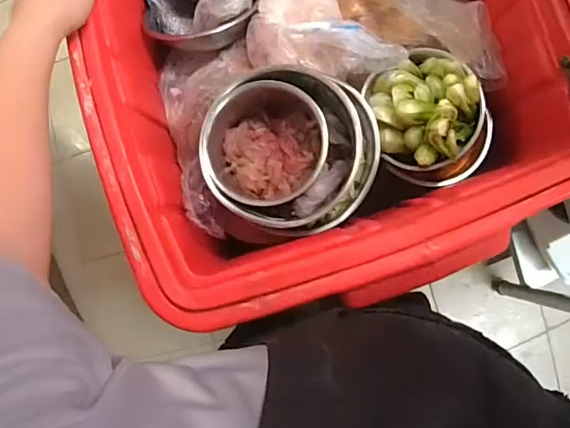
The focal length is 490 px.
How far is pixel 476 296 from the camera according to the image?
1.295 metres

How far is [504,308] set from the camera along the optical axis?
1303 mm

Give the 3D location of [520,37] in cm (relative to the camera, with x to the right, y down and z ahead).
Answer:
(26.4, -19.0, 47.9)

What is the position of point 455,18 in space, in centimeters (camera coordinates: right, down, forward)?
(17.0, -19.0, 44.0)

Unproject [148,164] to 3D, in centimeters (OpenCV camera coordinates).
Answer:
(-12.8, -4.4, 44.8)

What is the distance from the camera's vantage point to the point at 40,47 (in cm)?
34.3

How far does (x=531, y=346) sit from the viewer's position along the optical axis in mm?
1311

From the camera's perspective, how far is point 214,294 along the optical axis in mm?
407

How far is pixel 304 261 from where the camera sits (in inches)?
16.15

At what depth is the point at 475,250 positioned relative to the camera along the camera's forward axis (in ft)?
1.338

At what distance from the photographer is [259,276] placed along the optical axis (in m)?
0.408

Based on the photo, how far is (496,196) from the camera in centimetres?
40.1
